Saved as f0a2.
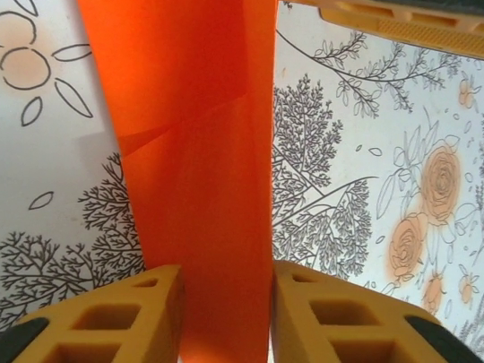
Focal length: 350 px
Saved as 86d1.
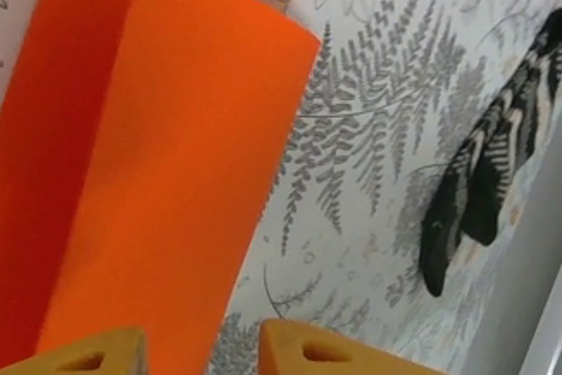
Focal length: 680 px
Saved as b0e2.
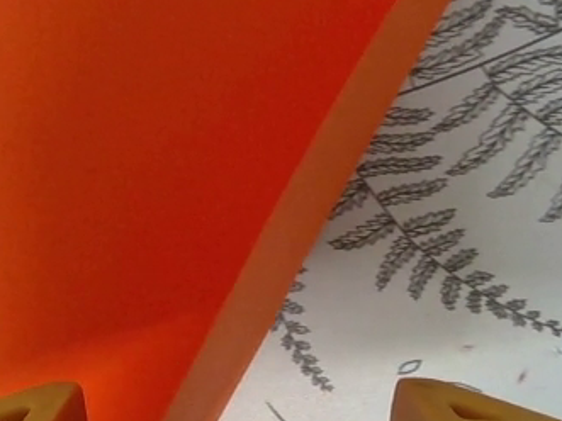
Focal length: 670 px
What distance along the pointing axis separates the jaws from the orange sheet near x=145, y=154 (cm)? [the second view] 4.0cm
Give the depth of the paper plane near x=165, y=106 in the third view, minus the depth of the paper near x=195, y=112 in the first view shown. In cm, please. 2.1cm
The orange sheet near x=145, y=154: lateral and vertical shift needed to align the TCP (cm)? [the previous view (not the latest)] 1.0cm to the left / 0.9cm up
